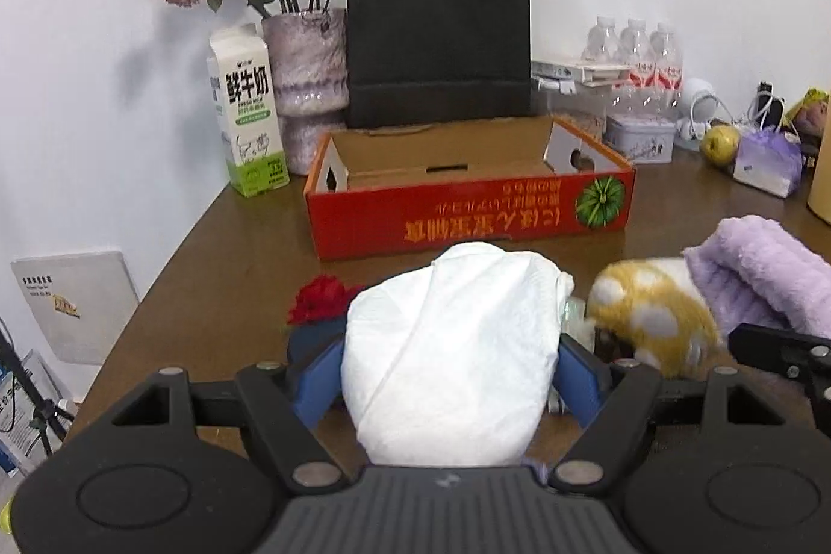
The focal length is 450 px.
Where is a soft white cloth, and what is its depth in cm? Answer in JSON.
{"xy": [451, 347], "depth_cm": 12.8}
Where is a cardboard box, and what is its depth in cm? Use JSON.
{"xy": [444, 208], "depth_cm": 41.4}
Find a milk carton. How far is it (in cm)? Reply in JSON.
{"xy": [240, 74], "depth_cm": 51.2}
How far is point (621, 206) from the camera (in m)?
0.447
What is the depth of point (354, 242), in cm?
41.6
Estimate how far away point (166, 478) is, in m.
0.049
